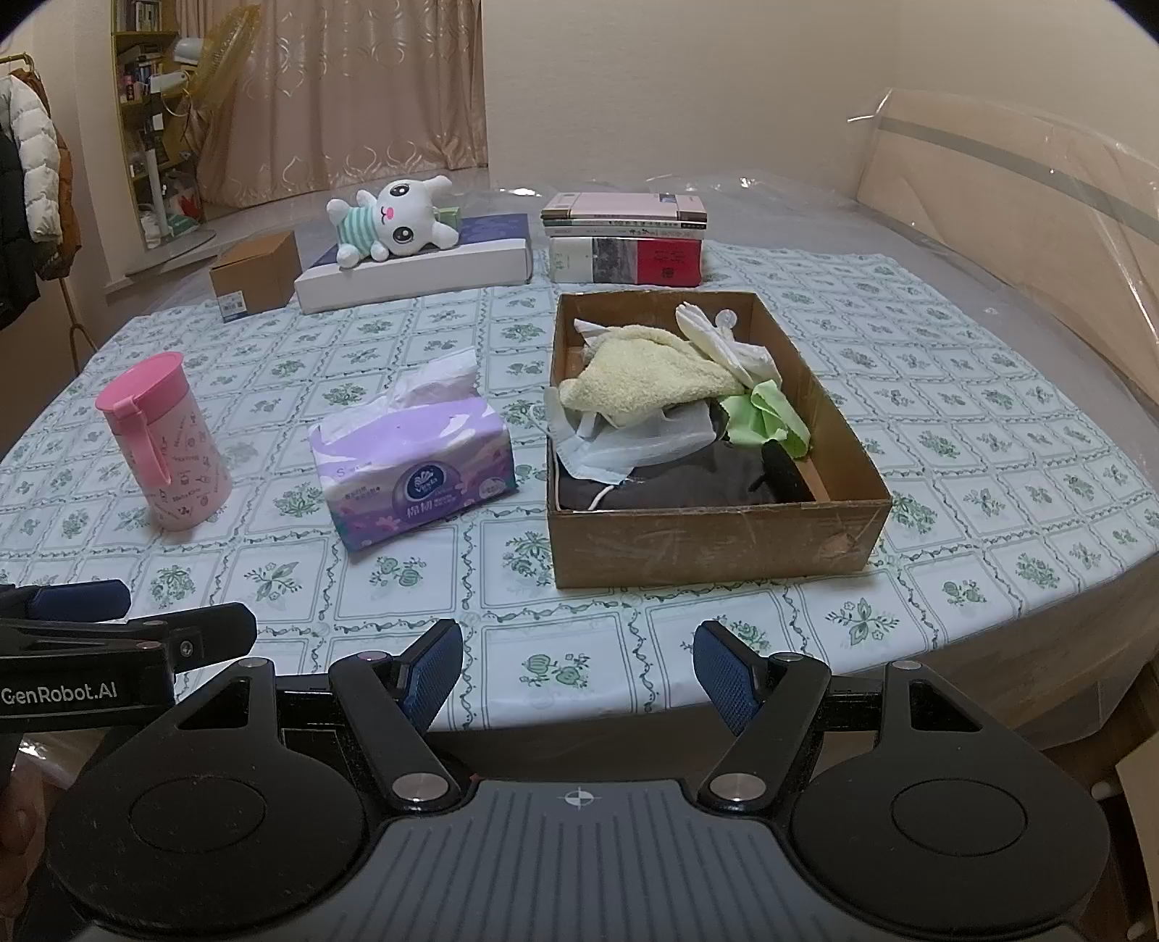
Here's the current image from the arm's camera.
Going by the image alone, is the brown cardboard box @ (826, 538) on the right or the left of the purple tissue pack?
right
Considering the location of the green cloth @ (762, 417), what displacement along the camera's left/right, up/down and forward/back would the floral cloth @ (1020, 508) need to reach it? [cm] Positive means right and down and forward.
[-27.1, -7.2, 2.0]
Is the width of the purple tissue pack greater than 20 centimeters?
No.
